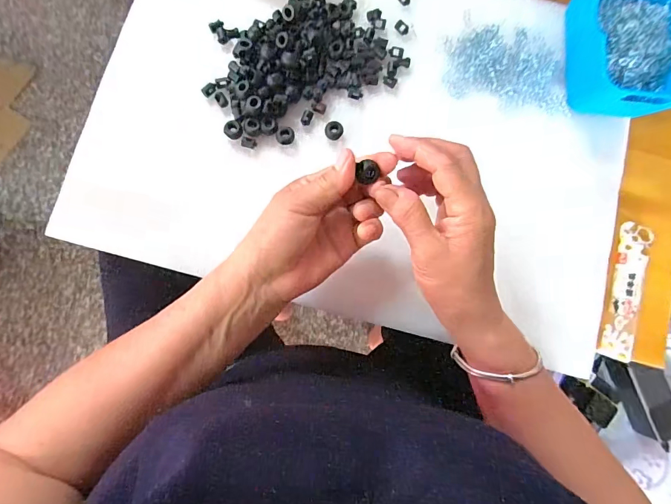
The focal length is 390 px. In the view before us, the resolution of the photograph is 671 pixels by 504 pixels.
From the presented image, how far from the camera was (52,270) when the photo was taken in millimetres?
860

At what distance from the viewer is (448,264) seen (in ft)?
0.87

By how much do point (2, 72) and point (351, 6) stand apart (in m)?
1.00

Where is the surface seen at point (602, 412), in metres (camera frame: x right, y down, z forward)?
(0.411, 0.248, 0.628)

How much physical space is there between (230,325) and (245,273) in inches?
1.58

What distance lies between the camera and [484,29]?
401 millimetres

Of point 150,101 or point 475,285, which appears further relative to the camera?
point 150,101

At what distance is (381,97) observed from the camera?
1.286 feet

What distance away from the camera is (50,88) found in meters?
0.93

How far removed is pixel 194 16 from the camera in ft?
1.24

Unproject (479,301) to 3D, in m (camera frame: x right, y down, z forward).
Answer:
(0.098, 0.033, 0.272)

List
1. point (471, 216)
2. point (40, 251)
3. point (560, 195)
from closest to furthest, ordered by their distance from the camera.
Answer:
point (471, 216)
point (560, 195)
point (40, 251)

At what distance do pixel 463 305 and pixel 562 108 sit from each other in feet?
0.88

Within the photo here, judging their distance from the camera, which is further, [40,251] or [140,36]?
[40,251]

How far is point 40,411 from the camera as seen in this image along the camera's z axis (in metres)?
0.26

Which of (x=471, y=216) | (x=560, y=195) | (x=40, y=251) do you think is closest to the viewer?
(x=471, y=216)

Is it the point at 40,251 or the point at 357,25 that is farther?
the point at 40,251

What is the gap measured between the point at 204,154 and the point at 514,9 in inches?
13.98

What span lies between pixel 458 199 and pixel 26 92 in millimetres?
1132

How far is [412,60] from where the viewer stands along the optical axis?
399 mm

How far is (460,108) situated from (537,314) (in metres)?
0.22

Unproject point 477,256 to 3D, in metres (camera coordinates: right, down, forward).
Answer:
(0.094, 0.003, 0.264)

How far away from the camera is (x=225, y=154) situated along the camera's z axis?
14.86 inches
